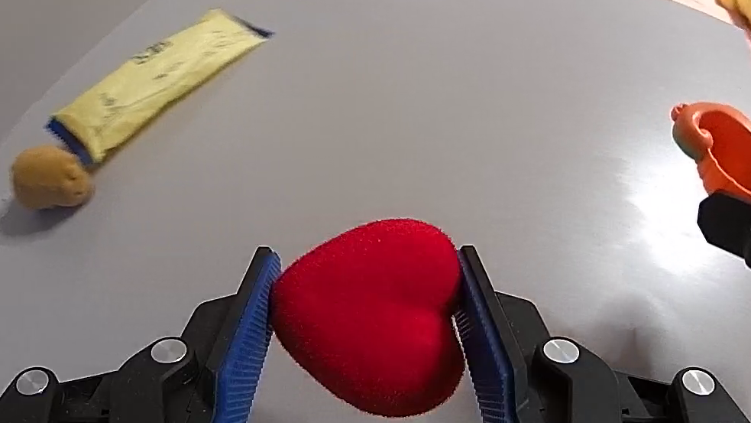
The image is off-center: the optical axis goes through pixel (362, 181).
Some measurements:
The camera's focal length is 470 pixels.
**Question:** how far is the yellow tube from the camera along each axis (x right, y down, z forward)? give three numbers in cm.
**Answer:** [-11.5, -5.2, 25.7]

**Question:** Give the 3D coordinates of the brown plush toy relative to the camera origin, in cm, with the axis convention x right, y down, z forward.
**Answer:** [-15.8, 1.0, 19.5]

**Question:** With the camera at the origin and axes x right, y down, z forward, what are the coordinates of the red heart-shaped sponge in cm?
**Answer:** [-0.1, 3.3, 9.9]

